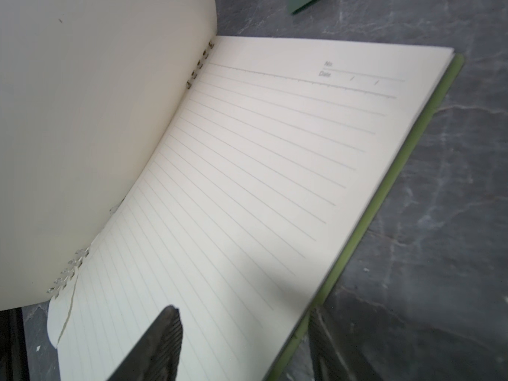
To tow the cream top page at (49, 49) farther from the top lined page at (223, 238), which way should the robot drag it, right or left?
Left

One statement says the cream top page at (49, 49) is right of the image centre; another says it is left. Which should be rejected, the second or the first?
The first

